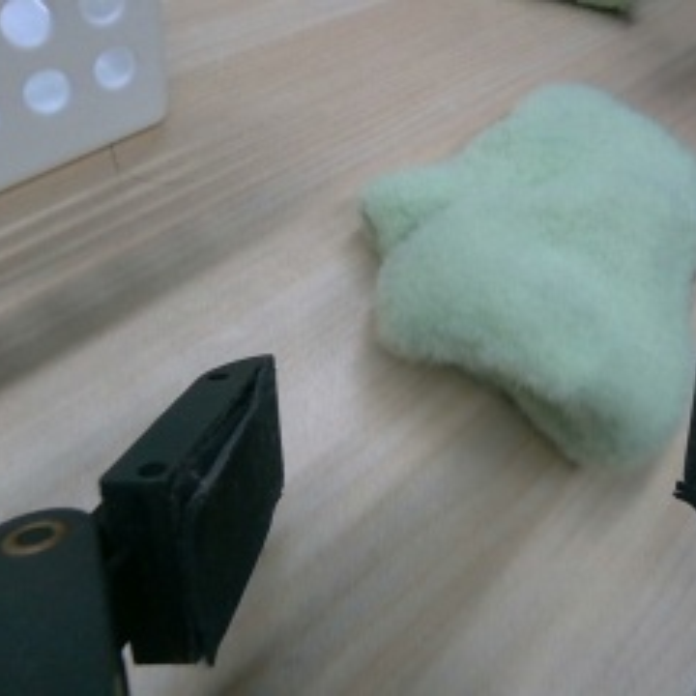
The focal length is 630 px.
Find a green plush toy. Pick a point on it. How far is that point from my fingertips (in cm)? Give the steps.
Where the fingertips would meet: at (495, 384), depth ≈ 11.2 cm
Green plush toy: at (537, 236), depth ≈ 13.4 cm
Ahead = object depth − fingertip depth = 13.4 − 11.2 = 2.2 cm
Right of the fingertips ≈ 1.1 cm
Down from the fingertips ≈ -3.0 cm
Total distance = √(ahead² + right² + down²) = √(2.2² + 1.1² + (-3.0)²) = 3.9 cm
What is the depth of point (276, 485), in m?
0.11
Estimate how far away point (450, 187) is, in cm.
14.9
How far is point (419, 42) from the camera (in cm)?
20.3
